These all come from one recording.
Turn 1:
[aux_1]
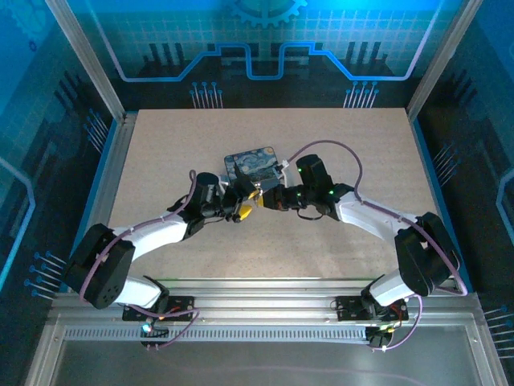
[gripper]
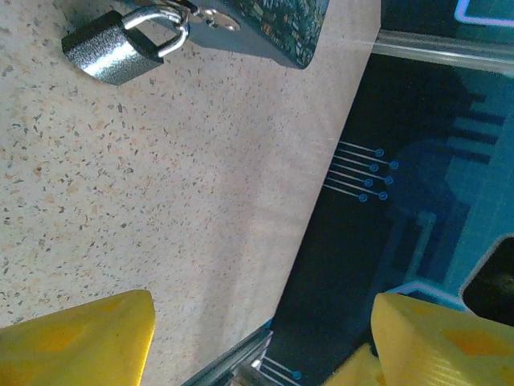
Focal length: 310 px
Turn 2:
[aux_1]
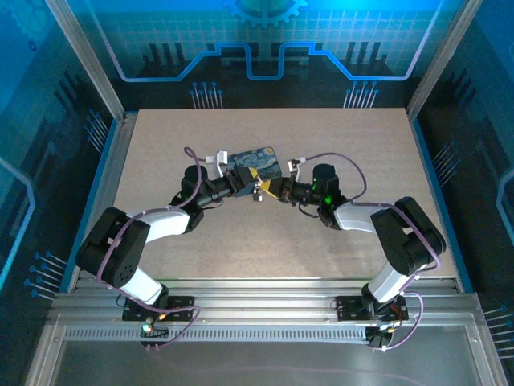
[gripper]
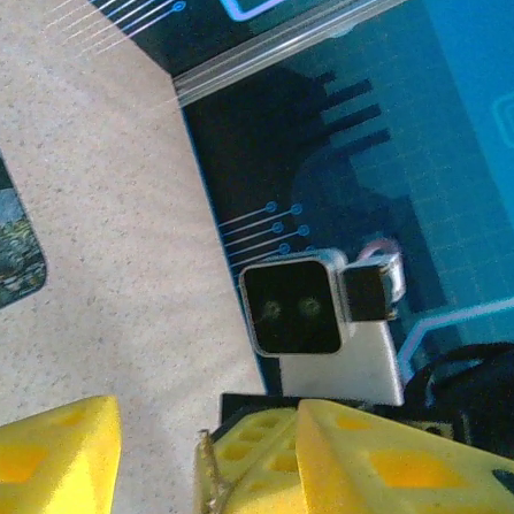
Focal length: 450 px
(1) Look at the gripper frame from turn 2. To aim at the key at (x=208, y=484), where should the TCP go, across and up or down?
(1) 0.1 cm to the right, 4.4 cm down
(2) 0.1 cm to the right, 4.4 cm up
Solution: (1)
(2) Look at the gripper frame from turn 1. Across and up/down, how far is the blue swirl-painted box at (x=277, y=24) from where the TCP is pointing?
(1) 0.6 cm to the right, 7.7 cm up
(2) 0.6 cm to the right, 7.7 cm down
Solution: (1)
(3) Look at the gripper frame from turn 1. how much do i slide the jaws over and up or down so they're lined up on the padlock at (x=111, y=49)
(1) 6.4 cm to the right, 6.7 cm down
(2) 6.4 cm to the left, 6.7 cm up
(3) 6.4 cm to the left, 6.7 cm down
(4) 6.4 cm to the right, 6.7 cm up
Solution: (2)
